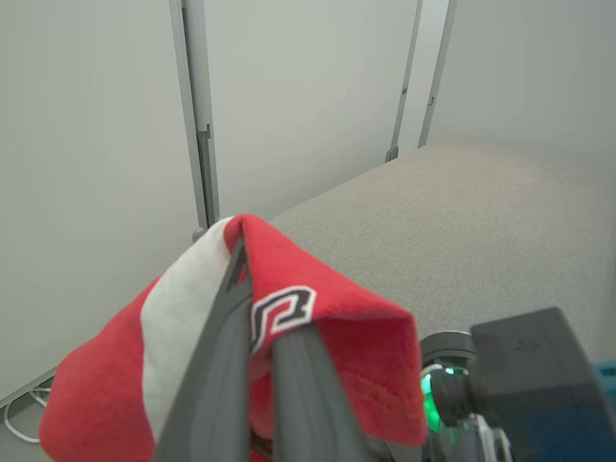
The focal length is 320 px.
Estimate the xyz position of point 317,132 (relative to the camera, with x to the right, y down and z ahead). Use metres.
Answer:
(0.028, -0.312, 0.989)

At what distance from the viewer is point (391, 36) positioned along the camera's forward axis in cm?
107.8

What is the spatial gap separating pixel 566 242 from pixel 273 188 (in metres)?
0.686

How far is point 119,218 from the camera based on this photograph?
600 millimetres

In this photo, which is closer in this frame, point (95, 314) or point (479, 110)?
point (95, 314)

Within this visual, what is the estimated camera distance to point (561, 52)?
1054 millimetres

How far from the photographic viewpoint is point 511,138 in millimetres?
1239

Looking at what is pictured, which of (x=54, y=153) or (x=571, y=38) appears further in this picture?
(x=571, y=38)

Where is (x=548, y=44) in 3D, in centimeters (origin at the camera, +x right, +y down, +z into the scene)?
(78.9, -61.2, 106.4)

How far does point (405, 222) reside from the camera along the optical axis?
0.639 meters

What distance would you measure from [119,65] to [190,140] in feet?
0.660

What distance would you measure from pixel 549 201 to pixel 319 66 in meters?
0.678

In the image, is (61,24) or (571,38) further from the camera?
(571,38)

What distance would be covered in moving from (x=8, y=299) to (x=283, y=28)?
2.682 feet

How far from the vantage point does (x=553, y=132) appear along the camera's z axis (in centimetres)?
115.4

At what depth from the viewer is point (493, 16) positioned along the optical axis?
1.117m

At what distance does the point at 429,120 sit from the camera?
1.403 metres
